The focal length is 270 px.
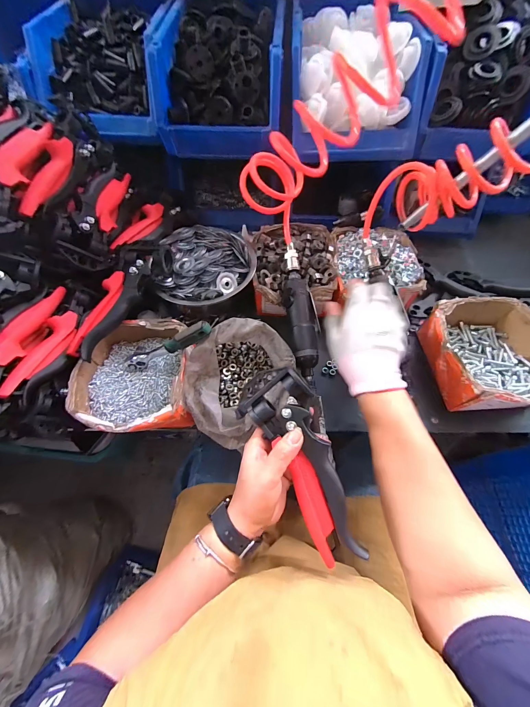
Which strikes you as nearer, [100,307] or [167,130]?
[100,307]

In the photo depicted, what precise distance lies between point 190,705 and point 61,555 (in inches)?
23.97

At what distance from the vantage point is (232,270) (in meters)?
0.46

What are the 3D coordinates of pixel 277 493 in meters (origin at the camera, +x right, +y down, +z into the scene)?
(0.013, 0.146, 0.283)

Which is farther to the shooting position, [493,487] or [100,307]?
[493,487]

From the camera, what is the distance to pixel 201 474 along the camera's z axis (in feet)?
1.58

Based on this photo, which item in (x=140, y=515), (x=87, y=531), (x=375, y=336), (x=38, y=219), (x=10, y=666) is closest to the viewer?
(x=375, y=336)

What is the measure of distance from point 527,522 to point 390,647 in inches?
20.74

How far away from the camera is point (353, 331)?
0.33 meters

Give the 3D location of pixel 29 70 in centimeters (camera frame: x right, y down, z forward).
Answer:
(-38.8, -46.6, 44.8)

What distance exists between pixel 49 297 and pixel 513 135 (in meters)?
0.60

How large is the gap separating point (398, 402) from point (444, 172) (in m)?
0.30

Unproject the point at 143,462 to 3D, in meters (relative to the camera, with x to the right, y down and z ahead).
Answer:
(-0.404, 0.361, 0.906)

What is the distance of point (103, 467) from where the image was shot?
96.0 centimetres

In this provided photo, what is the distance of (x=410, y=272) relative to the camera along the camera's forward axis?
1.479ft

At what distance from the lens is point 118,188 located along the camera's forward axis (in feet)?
1.52

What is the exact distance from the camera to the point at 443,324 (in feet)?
1.34

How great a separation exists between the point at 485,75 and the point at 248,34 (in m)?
0.37

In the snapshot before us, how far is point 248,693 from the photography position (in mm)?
186

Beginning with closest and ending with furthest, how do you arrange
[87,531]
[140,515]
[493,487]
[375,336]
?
[375,336], [493,487], [87,531], [140,515]

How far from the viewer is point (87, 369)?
385 millimetres

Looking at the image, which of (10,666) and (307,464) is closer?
(307,464)

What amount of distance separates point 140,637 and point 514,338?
620 millimetres
